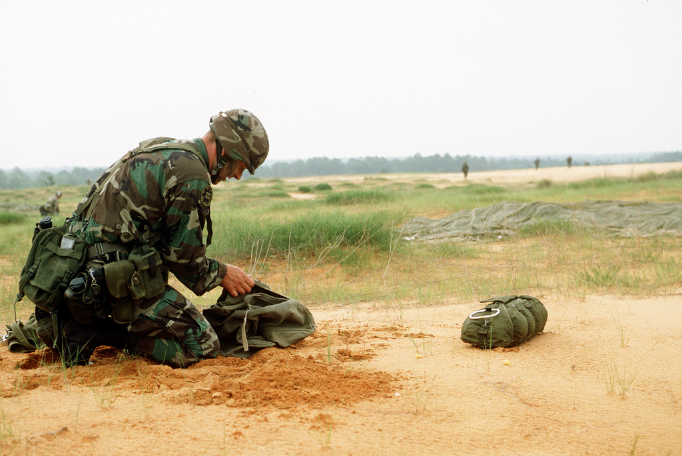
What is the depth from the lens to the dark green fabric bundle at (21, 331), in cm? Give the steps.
Opposite edges: (4, 341), (37, 326)
True span across the view ≈ 21.3 cm
Span in pixels = √((37 - 4)² + (341 - 326)²) = 36 px
Focal length ≈ 530 px
Depth = focal length · true span / span in pixels = 530 · 21.3 / 36 = 313.6 cm
